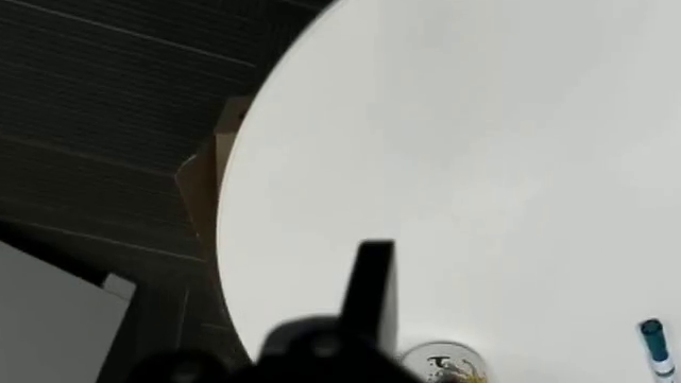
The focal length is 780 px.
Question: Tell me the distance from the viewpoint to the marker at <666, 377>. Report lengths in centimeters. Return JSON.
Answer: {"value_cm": 64.3}

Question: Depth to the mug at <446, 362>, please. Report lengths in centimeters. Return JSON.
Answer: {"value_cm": 62.8}

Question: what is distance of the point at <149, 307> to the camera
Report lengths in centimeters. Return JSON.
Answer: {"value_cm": 159.7}

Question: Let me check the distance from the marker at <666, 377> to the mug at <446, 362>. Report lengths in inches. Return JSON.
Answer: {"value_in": 7.7}

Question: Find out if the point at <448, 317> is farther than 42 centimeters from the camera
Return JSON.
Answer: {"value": true}

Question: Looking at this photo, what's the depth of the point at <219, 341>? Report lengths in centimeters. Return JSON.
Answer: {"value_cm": 163.9}

